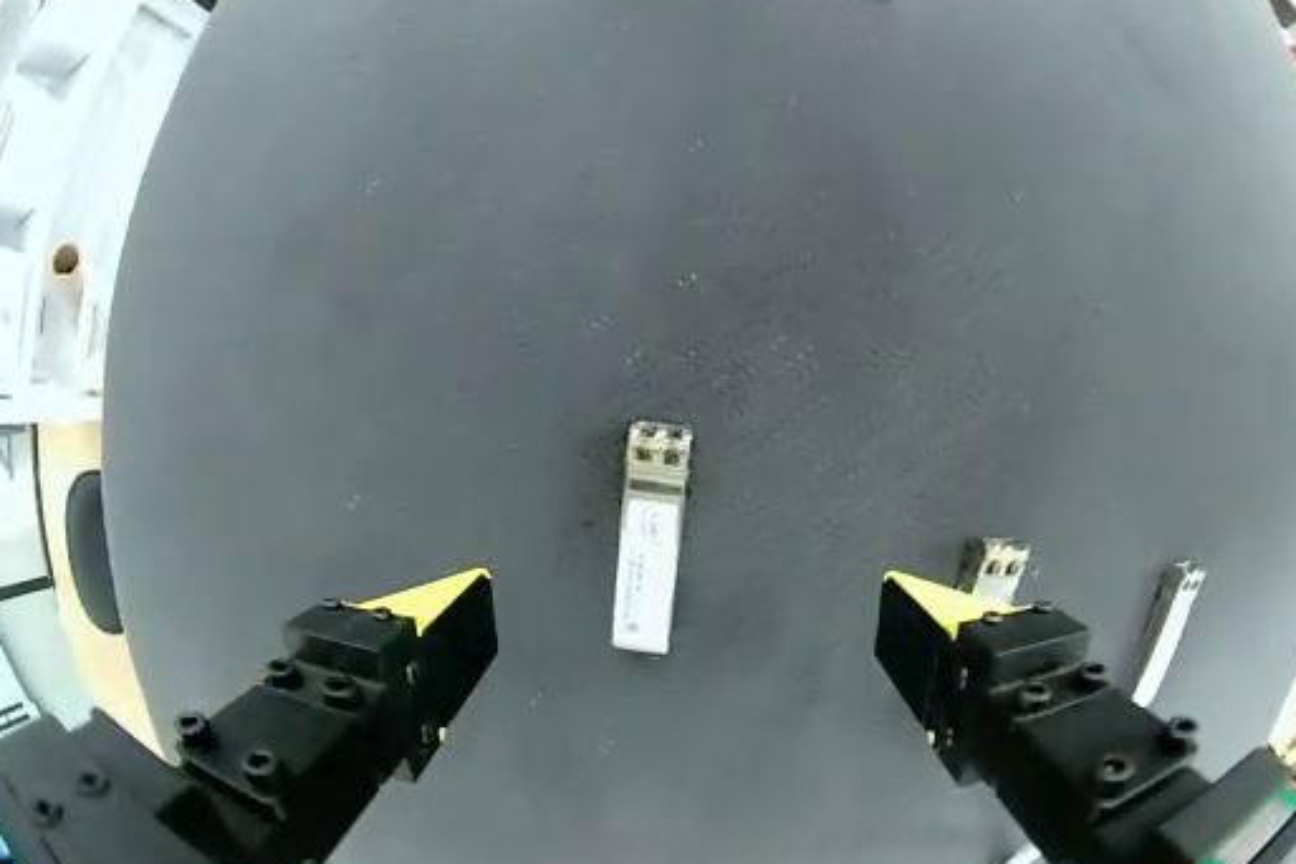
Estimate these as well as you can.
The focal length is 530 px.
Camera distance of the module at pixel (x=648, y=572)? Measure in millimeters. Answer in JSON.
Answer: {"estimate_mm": 122}
